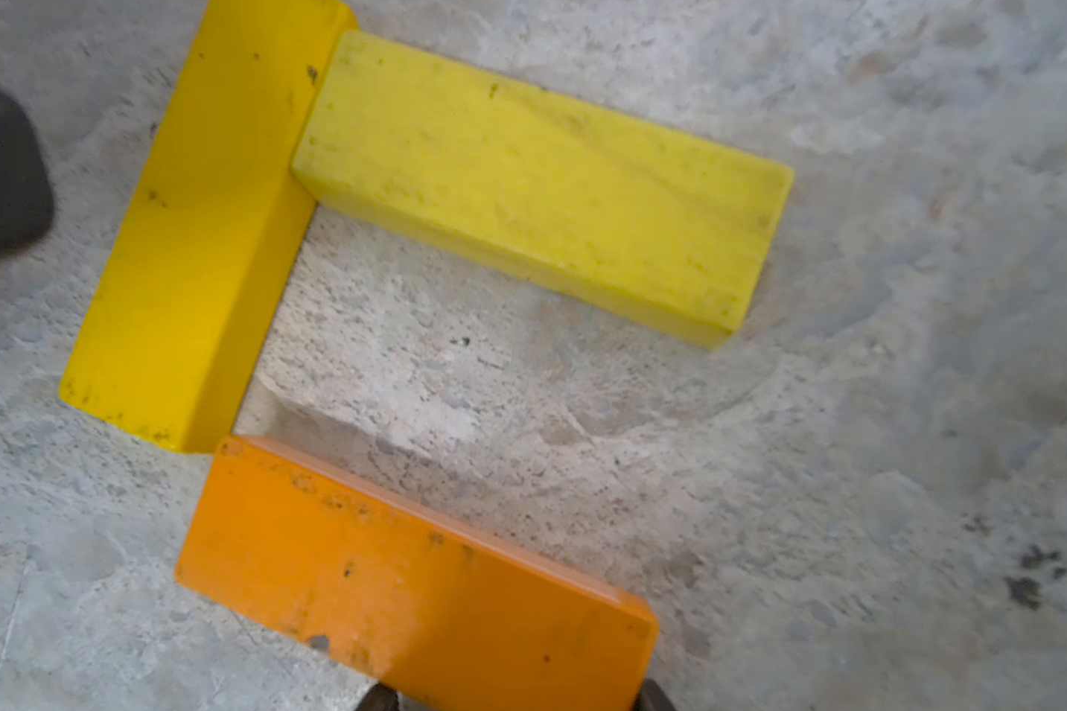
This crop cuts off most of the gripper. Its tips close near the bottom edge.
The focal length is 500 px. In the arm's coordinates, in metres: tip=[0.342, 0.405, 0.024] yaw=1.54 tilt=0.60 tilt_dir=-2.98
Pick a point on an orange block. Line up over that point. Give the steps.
Orange block: pixel (417, 601)
Spot straight below the gripper: (509, 703)
Offset right in the image: about -0.014 m
Offset up in the image: about 0.020 m
Image right, in the arm's axes = (cos(yaw), sin(yaw)) = (cos(1.54), sin(1.54)) = (0.031, 1.000)
Image up, in the arm's axes = (-sin(yaw), cos(yaw)) = (-1.000, 0.031)
Move = offset right * image right + offset up * image up = -0.014 * (0.031, 1.000) + 0.020 * (-1.000, 0.031) = (-0.020, -0.013) m
Target = tip + move = (0.342, 0.405) + (-0.020, -0.013) = (0.322, 0.392) m
Length of the move = sqrt((-0.020)^2 + (-0.013)^2) = 0.024 m
Lined up before the move (within 0.02 m)? 0.024 >= 0.02, so no
